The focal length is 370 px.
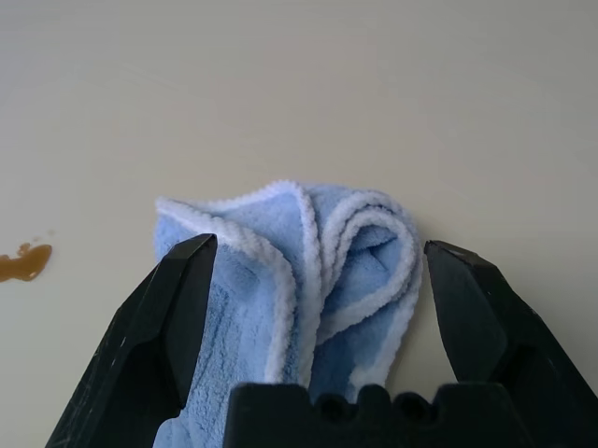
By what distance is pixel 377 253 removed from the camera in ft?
0.579

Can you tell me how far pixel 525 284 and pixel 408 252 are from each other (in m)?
0.082

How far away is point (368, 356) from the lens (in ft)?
0.569

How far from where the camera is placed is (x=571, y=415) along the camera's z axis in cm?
6.5

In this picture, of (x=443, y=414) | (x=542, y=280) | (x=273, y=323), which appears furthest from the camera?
(x=542, y=280)

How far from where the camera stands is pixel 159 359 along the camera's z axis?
0.255 ft

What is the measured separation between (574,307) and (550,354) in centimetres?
14.8

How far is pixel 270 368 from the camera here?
0.453ft

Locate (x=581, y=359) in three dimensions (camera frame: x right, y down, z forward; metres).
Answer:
(0.139, 0.066, 0.175)

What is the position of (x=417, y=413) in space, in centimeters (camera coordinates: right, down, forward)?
(2.1, 3.2, 6.2)

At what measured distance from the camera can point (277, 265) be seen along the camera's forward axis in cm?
13.5

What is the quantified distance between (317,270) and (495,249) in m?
0.129

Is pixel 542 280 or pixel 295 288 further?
pixel 542 280

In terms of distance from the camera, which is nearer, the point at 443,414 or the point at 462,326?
the point at 443,414

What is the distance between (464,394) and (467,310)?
38 millimetres

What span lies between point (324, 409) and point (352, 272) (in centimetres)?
10.9

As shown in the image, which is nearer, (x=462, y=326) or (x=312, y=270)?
(x=462, y=326)

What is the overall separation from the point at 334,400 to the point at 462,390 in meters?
0.022

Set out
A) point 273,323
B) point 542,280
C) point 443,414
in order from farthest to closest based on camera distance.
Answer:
1. point 542,280
2. point 273,323
3. point 443,414

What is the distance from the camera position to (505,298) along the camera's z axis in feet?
0.282

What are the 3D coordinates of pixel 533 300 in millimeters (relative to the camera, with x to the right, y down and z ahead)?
(128, 41, 194)

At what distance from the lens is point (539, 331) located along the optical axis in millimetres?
77

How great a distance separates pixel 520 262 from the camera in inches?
8.05
